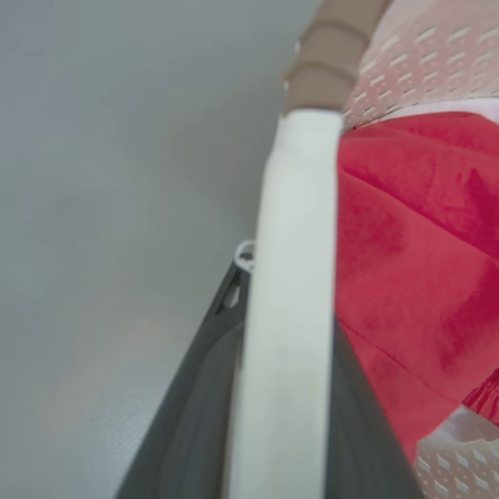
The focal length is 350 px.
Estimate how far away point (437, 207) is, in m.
0.122
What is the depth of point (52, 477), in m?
0.191
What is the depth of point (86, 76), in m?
0.162
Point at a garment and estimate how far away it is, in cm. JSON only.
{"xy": [494, 224], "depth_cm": 12.7}
